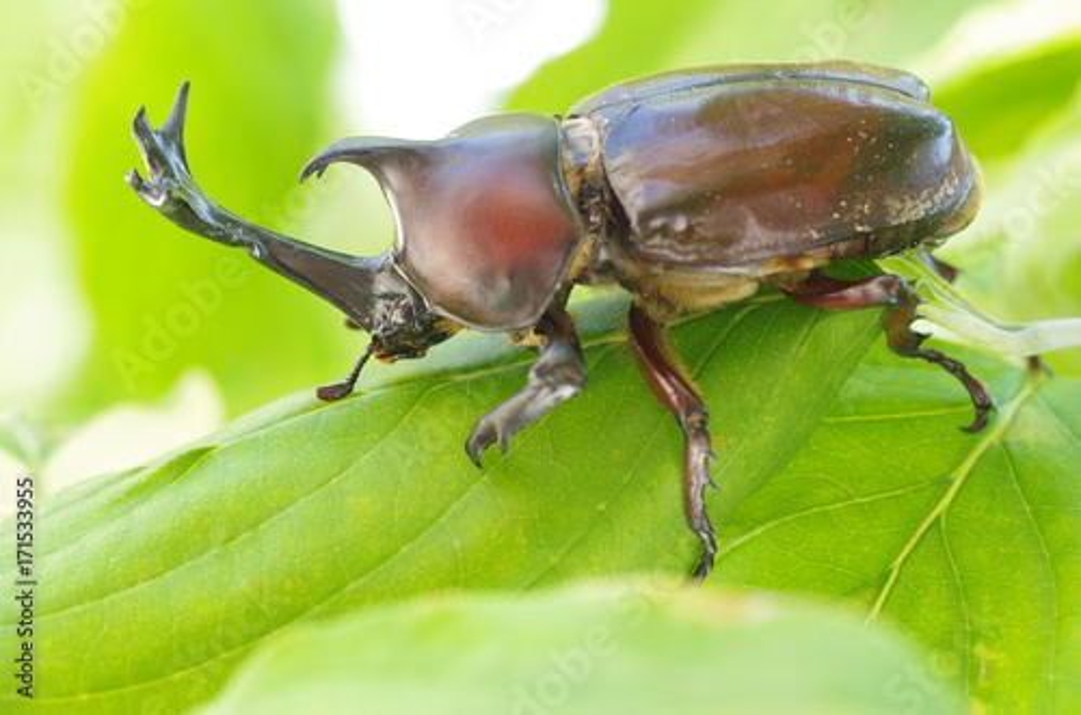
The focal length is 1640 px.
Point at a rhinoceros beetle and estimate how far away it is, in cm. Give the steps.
Pixel: (628, 223)
Edge pixels: (167, 217), (978, 191)
Apparent size = √((978 - 167)² + (217 - 191)²) = 811 px
True size ≈ 6.1 cm
Depth = focal length · true size / apparent size = 1640 · 6.1 / 811 = 12.3 cm
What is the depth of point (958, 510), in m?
0.12
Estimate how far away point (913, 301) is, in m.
0.12
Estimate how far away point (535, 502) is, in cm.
11.3
